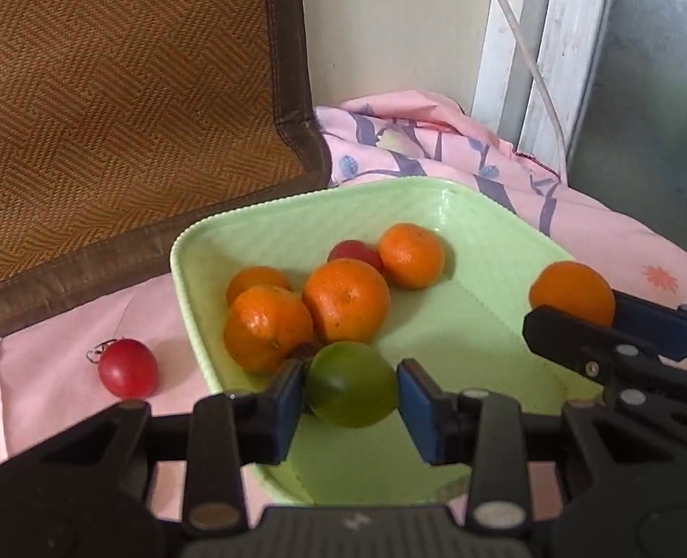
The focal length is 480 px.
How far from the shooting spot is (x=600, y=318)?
0.157 m

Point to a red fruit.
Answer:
(355,252)

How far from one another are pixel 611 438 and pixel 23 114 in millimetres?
328

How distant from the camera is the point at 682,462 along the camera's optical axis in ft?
0.207

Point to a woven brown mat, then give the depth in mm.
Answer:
(54,54), 233 mm

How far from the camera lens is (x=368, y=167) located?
36.5 centimetres

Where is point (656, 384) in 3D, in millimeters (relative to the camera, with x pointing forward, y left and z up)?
(107, -83, -29)

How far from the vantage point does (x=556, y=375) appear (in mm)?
218

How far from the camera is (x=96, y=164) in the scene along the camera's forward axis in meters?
0.294

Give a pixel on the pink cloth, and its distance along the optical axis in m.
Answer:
(636,242), 0.325 m

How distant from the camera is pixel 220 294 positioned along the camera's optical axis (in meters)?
0.221

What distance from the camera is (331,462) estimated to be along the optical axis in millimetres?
183

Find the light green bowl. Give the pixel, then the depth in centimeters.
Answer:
[487,210], 25.5 centimeters

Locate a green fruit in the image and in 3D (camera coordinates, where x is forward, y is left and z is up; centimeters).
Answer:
(353,384), at (13.7, -0.3, -3.0)

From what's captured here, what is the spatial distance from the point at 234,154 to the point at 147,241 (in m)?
0.102

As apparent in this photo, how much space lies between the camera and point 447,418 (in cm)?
10.4

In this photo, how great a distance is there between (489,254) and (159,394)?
18.2cm

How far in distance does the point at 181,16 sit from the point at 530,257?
26.0cm

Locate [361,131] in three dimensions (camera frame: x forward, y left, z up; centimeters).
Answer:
(39.0, -1.5, 12.2)

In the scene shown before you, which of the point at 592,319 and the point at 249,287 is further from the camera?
the point at 249,287

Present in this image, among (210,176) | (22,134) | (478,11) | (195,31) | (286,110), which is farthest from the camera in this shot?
(478,11)

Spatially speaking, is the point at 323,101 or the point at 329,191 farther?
the point at 323,101
